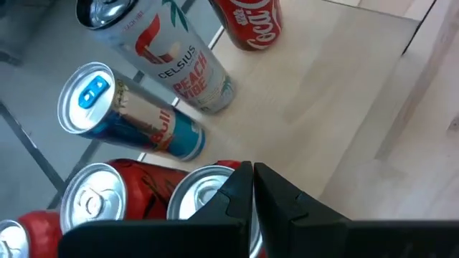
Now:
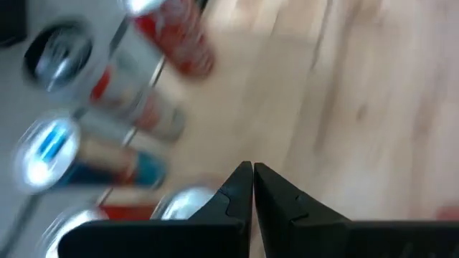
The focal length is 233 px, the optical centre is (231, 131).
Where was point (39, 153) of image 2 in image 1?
[80, 98]
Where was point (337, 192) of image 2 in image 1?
[395, 212]
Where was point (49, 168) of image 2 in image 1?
[87, 115]
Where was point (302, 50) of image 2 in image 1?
[394, 31]
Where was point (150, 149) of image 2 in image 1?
[193, 116]
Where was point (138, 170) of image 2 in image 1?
[174, 136]
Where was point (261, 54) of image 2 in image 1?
[339, 30]
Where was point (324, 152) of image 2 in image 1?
[390, 161]
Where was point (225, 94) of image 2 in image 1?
[285, 71]
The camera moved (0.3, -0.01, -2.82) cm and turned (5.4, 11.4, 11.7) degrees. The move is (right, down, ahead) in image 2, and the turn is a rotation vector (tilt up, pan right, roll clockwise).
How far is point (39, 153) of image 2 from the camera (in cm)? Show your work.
Same point in image 1: (80, 98)
Lens distortion: small
With the camera's turn undone = (80, 98) rotated by (-5.4, -11.4, -11.7) degrees = (2, 158)
Parallax in x = 2 - 39 = -37 px
Pixels from centre = 2 - 231 = -229 px
Depth = (focal length * move right - pixels from centre * move ahead) / parallax = (233 * 0.3 - (-229) * (-2.82)) / (-37) = (69.9 - 645.78) / (-37) = -575.88 / (-37) = 15.6 cm
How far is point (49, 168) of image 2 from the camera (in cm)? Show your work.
Same point in image 1: (87, 115)
Lens distortion: small
With the camera's turn undone = (87, 115) rotated by (-5.4, -11.4, -11.7) degrees = (14, 176)
Parallax in x = 14 - 49 = -35 px
Pixels from centre = 14 - 231 = -217 px
Depth = (focal length * move right - pixels from centre * move ahead) / parallax = (233 * 0.3 - (-217) * (-2.82)) / (-35) = (69.9 - 611.94) / (-35) = -542.04 / (-35) = 15.5 cm
